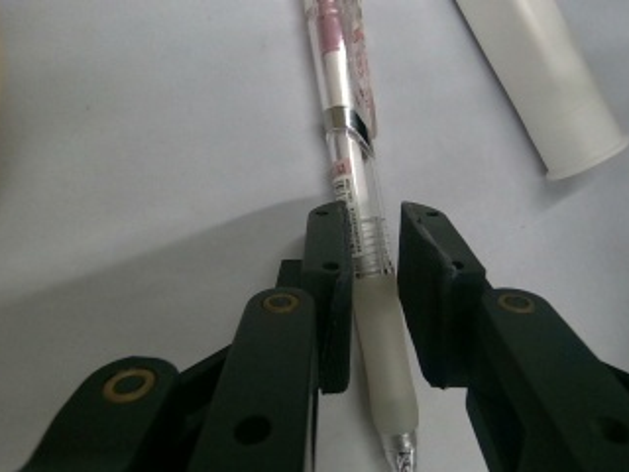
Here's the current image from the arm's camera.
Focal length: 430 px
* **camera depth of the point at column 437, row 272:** 8 cm.
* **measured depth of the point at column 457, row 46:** 14 cm.
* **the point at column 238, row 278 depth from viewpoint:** 10 cm.
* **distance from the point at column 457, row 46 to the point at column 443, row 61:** 1 cm.
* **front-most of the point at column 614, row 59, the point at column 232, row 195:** The point at column 232, row 195.
